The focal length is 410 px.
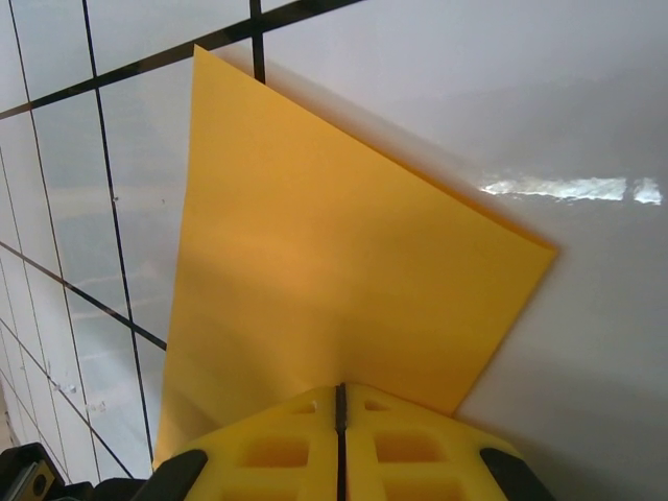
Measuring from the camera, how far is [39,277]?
0.286 meters

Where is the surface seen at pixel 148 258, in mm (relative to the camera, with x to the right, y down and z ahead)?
(-69, 1, 154)

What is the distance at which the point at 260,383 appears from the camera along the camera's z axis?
11.7 cm

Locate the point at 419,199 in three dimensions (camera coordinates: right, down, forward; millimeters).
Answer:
(15, -10, 72)

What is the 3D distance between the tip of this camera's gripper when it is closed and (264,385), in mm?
31

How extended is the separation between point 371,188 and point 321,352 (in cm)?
4.1

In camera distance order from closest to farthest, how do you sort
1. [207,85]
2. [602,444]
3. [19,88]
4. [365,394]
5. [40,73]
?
[602,444] < [365,394] < [207,85] < [40,73] < [19,88]

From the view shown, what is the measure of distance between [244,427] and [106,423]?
0.217 m

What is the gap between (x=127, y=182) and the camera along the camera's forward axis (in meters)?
0.153

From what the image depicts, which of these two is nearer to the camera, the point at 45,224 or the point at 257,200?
the point at 257,200

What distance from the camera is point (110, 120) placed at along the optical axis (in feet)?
0.506

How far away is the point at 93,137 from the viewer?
169mm

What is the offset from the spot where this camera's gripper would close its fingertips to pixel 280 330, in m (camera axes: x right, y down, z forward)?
(-0.016, -0.015, 0.012)

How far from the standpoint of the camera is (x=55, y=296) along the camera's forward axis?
264 millimetres

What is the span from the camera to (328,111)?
0.082 metres

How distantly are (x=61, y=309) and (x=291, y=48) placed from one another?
10.04 inches

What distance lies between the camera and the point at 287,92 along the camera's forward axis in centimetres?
8.9

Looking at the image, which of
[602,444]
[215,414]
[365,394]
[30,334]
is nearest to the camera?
[602,444]

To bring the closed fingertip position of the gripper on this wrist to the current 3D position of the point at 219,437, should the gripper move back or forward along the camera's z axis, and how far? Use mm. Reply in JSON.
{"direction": "back", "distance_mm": 26}

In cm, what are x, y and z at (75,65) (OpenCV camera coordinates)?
(-10.5, -7.7, 16.7)

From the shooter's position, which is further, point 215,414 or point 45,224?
point 45,224

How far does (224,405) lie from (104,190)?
104mm

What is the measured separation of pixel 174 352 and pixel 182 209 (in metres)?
0.057

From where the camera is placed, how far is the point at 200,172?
0.117 m

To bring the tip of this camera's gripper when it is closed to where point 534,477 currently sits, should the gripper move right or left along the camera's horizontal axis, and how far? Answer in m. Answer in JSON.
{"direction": "right", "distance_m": 0.025}

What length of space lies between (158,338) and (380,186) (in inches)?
4.94
